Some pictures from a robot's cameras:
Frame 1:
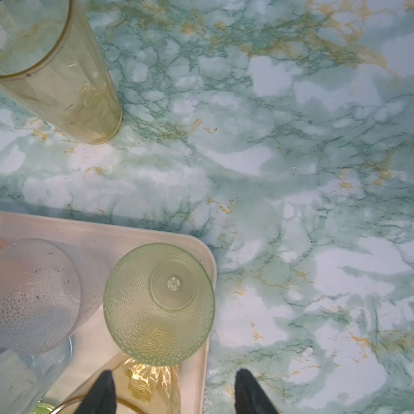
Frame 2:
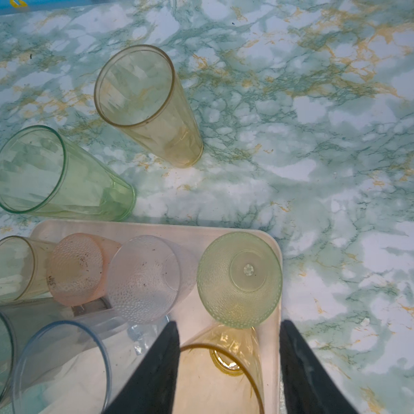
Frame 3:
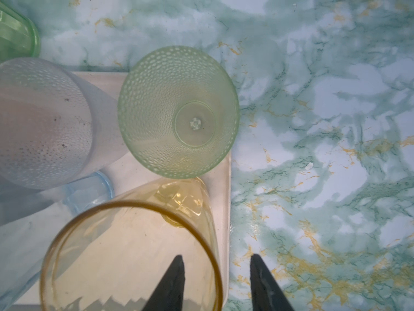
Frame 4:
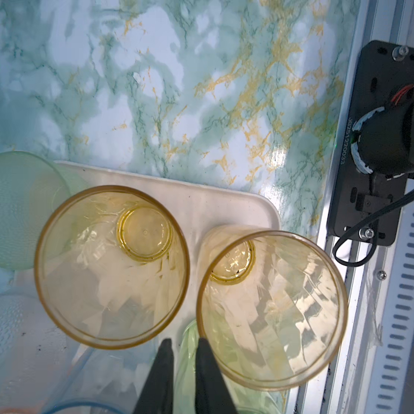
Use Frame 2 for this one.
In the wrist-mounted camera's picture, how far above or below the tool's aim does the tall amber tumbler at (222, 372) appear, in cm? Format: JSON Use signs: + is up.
{"up_cm": -21.4}
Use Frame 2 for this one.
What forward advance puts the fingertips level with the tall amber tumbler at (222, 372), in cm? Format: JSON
{"answer_cm": 10.1}
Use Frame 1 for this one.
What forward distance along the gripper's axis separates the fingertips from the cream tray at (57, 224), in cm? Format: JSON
{"answer_cm": 20.3}
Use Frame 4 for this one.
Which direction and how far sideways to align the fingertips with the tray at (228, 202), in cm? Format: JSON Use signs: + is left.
{"left_cm": -5.2}
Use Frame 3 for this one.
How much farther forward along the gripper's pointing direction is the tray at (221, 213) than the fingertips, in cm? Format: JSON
{"answer_cm": 10.9}
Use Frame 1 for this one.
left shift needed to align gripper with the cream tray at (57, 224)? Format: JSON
{"answer": true}
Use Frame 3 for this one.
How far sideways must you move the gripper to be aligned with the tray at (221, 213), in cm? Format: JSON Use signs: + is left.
{"left_cm": -0.9}
